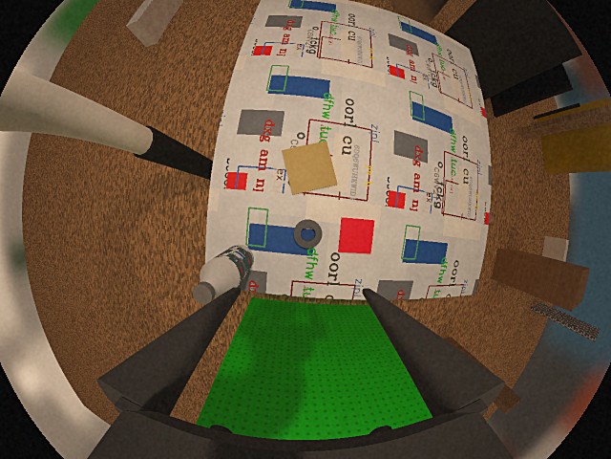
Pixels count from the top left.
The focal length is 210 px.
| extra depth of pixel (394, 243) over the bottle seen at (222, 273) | 179 mm |
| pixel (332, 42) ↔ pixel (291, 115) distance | 279 mm |
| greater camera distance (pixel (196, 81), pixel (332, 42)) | Pixel (196, 81) |
